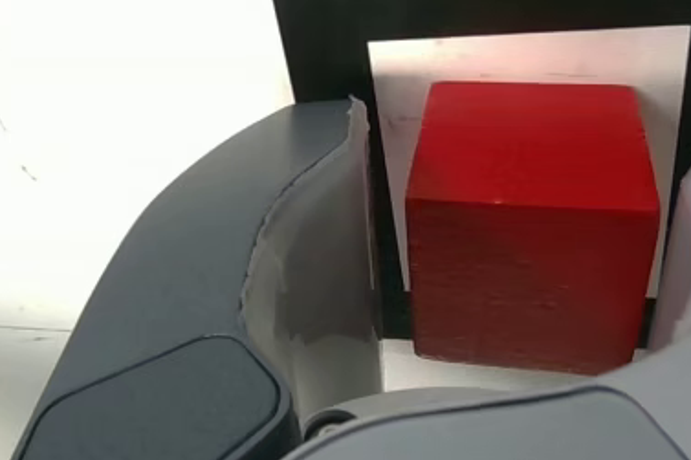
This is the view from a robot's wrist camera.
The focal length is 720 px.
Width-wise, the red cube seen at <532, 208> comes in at 3.9 cm.
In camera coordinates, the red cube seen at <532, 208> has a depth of 11.4 cm.
